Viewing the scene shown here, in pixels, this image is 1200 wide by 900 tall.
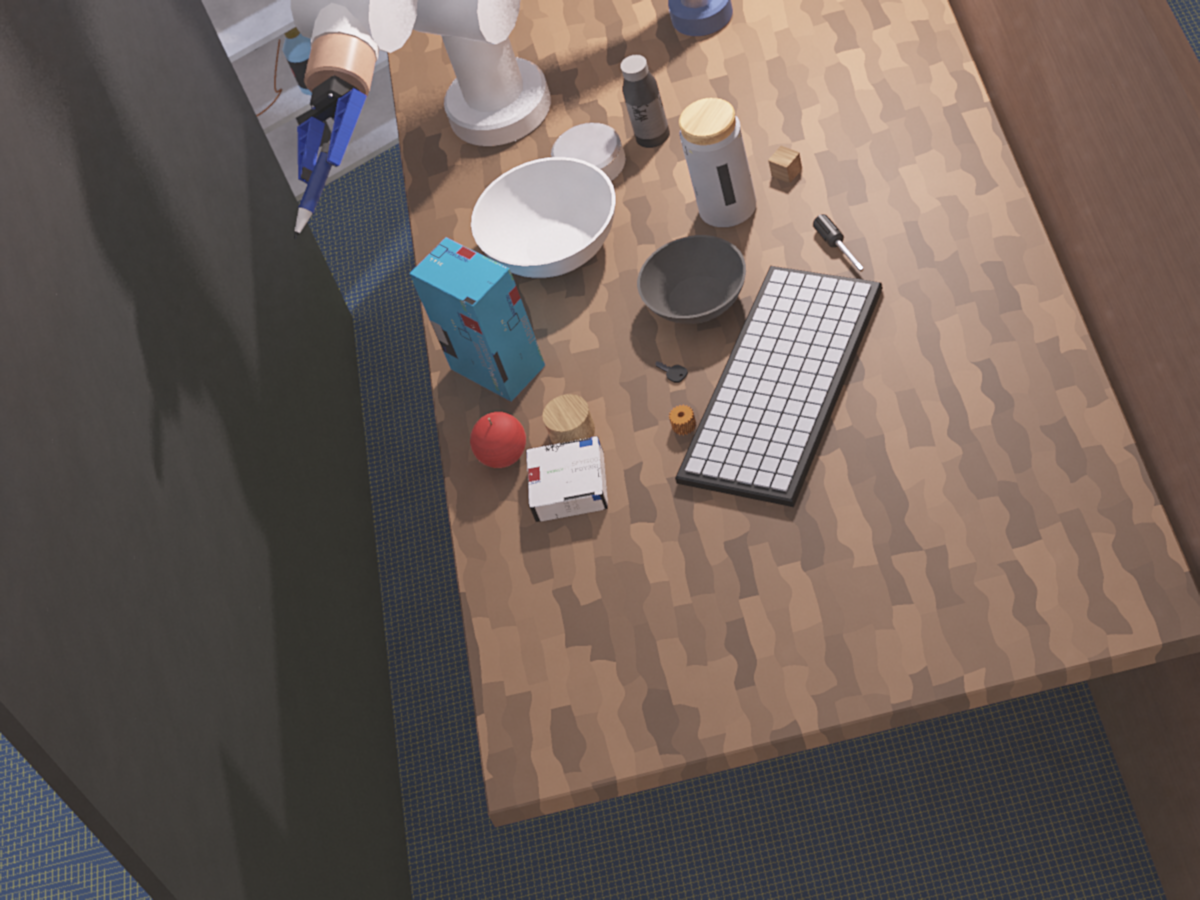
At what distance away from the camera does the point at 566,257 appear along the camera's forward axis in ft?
7.31

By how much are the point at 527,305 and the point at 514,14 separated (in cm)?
36.1

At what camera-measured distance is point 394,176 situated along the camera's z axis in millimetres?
3838

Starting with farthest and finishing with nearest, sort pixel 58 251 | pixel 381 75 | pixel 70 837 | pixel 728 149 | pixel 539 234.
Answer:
pixel 381 75 > pixel 70 837 > pixel 539 234 > pixel 728 149 > pixel 58 251

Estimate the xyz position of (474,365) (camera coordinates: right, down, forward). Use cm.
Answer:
(-13.8, -9.3, 219.0)

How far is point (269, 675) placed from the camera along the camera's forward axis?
2438mm

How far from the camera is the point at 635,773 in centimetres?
188.2

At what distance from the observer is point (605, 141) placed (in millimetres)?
2366

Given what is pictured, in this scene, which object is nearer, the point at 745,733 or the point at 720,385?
the point at 745,733

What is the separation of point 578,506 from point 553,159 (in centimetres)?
47.4

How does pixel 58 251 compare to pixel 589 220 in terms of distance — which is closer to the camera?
pixel 58 251

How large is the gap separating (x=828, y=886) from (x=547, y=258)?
1013 mm

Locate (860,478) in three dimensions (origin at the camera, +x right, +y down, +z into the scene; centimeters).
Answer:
(26.6, 2.9, 203.2)

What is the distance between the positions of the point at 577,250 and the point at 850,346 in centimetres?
33.1

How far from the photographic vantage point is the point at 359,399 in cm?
348.9

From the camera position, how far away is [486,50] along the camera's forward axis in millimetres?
2371

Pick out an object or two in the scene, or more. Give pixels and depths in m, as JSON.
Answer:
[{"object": "can", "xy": [592, 147], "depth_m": 2.365}, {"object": "keyboard", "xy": [780, 386], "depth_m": 2.106}]

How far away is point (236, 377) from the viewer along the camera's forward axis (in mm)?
2661
